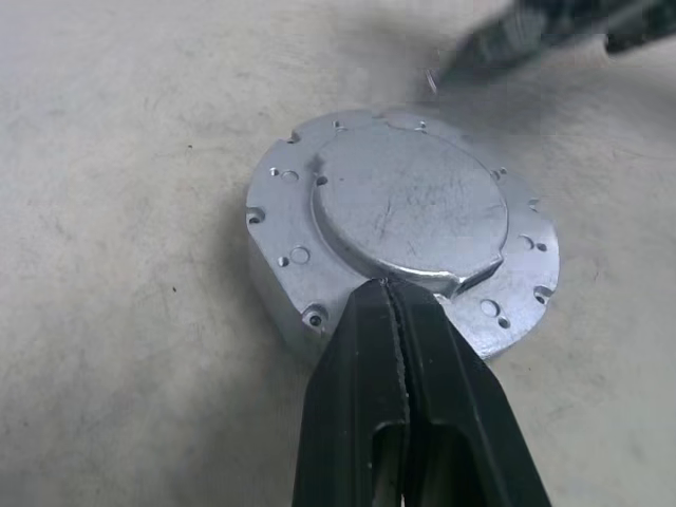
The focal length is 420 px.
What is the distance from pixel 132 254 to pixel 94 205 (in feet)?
0.08

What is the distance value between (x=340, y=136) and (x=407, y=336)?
0.259 feet

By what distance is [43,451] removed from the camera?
0.09 metres

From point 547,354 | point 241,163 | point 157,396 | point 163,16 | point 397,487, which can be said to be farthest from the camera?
point 163,16

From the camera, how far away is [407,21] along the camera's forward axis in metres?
0.22

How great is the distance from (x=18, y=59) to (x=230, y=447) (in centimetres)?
17.2

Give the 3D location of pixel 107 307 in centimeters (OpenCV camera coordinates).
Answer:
(-6.0, 1.4, 10.8)

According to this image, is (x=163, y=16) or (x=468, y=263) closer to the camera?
(x=468, y=263)

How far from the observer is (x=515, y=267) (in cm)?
11.0

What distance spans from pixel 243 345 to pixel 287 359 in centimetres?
1.2

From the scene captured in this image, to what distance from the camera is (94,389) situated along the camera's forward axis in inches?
3.77

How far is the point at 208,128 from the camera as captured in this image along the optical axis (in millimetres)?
154

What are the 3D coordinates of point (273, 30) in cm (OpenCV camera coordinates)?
(-3.1, -10.7, 19.7)

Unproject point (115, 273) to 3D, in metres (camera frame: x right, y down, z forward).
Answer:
(-0.062, 0.005, 0.114)

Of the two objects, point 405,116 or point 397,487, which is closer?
point 397,487

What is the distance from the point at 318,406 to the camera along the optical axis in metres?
0.06

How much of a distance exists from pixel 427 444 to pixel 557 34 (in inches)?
5.53

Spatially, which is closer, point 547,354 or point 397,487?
point 397,487

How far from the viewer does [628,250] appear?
0.487 feet

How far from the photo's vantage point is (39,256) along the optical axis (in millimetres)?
114

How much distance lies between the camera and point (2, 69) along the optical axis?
158 mm

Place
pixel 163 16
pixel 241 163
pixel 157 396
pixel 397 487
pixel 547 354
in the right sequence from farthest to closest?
1. pixel 163 16
2. pixel 241 163
3. pixel 547 354
4. pixel 157 396
5. pixel 397 487

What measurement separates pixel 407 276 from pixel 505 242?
3.1 centimetres
